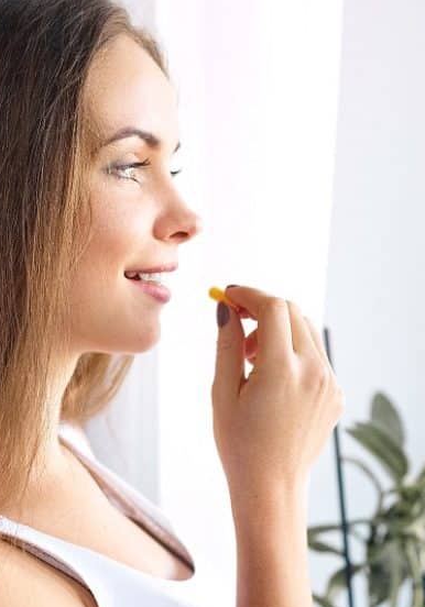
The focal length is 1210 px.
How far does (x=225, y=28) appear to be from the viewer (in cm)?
132

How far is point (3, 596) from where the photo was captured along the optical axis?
78 cm

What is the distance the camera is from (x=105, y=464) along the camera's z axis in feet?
5.23

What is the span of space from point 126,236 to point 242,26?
0.48 metres

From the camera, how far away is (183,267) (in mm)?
1389

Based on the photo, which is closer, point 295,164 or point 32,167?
point 32,167

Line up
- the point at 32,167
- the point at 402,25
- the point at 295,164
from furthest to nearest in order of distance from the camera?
the point at 402,25, the point at 295,164, the point at 32,167

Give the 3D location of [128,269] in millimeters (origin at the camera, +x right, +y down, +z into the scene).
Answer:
(-64, -26, 922)

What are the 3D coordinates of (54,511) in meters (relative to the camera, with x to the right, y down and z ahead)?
(-0.13, 0.17, 0.97)

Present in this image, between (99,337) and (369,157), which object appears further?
(369,157)

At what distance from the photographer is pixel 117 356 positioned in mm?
1276

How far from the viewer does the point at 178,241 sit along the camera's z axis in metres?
0.94

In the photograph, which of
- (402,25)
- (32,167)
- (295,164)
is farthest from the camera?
(402,25)

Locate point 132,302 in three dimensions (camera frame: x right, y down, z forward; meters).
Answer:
(-0.06, 0.00, 0.92)

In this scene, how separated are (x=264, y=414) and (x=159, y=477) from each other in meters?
0.59

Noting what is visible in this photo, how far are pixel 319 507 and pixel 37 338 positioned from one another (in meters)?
1.10

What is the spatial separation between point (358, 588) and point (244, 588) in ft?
3.49

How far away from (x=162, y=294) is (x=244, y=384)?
9 centimetres

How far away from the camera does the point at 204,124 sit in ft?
4.48

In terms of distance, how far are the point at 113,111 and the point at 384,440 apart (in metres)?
0.75

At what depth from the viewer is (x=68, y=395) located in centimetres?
120

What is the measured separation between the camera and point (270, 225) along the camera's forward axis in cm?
129
